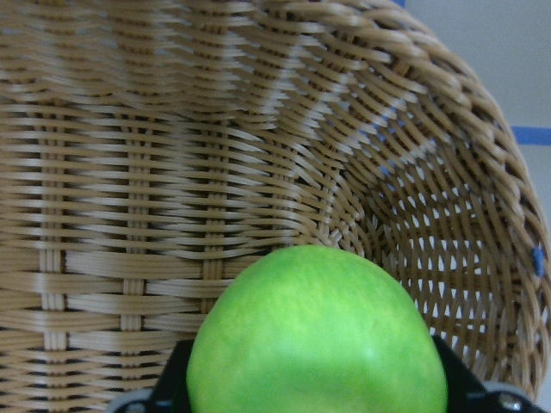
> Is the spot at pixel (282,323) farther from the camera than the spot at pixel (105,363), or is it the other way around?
The spot at pixel (105,363)
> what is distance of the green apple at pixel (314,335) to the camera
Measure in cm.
11.4 cm
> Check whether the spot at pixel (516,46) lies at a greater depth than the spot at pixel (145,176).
Yes
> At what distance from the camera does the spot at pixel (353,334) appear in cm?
11.5 cm
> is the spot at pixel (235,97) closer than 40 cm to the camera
Yes
